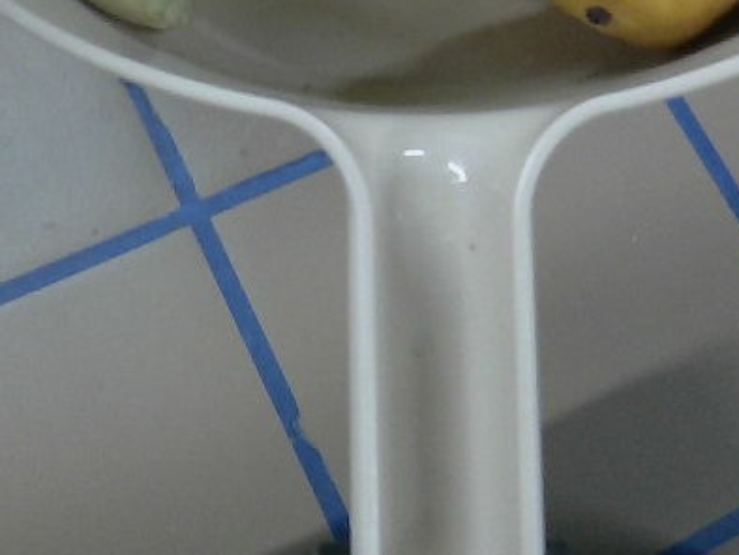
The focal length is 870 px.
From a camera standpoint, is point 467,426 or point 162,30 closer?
point 467,426

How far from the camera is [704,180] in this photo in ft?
1.404

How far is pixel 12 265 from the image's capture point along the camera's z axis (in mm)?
398

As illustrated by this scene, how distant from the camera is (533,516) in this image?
5.50 inches

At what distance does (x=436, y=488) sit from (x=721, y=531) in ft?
0.937

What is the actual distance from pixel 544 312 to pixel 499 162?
264 millimetres

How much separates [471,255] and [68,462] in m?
0.282

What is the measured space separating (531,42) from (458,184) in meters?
0.072

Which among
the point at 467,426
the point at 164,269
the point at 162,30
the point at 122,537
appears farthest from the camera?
the point at 164,269

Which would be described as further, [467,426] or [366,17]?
[366,17]

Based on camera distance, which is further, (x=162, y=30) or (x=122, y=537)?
(x=122, y=537)

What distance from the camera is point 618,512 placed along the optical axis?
0.380 m

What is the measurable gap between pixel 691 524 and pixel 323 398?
0.560ft

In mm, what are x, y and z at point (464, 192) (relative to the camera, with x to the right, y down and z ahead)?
(16, -15, 150)

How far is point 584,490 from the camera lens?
0.382 metres

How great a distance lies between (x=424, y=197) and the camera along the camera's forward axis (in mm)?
150

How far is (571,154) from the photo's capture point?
1.405 feet

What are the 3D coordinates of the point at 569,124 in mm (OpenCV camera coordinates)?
(35, -27, 154)

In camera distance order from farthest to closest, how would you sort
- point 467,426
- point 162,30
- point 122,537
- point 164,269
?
point 164,269
point 122,537
point 162,30
point 467,426

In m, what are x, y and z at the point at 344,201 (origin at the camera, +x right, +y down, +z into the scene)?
(-0.012, -0.036, 0.416)

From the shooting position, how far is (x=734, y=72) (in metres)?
0.159

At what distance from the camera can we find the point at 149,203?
410 mm

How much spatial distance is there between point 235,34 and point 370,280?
0.089m
